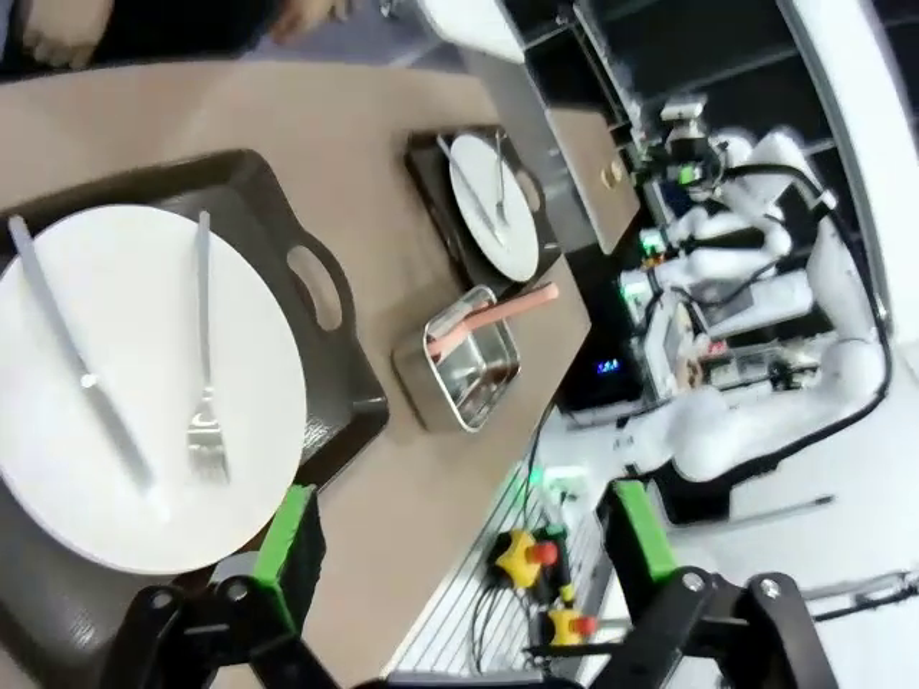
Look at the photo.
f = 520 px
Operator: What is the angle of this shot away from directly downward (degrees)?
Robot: 58 deg
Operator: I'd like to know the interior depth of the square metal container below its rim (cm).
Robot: 5.3cm
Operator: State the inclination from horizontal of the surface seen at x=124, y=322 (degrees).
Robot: 3 deg
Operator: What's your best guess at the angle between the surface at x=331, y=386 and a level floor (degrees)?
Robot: 2 deg
